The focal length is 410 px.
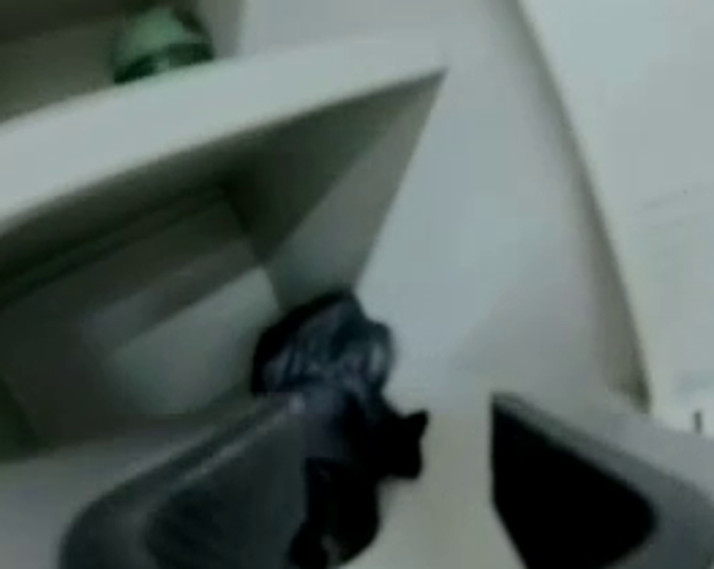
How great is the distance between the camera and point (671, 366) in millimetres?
166

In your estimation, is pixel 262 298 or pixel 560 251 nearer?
pixel 560 251

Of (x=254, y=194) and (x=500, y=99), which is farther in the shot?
(x=254, y=194)

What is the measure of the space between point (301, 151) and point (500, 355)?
0.204 m

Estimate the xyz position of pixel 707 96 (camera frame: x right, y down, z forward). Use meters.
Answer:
(0.133, -0.065, 0.113)

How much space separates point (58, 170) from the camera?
82 mm

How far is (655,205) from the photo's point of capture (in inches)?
5.59

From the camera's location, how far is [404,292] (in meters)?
0.300

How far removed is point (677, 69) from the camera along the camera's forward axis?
4.47 inches

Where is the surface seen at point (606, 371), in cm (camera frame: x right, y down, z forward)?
(13.0, 5.1, 19.9)

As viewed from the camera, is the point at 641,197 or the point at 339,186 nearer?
the point at 641,197

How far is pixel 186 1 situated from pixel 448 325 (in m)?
0.366

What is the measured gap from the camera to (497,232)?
209 millimetres

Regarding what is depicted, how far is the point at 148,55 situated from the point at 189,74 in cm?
26.5

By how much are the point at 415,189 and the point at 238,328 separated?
1.003ft

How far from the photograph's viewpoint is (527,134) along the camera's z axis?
0.166 m

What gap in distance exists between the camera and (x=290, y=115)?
0.121 metres

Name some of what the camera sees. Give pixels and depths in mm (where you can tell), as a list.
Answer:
- shelf (64, 183): 83 mm
- umbrella (331, 374)
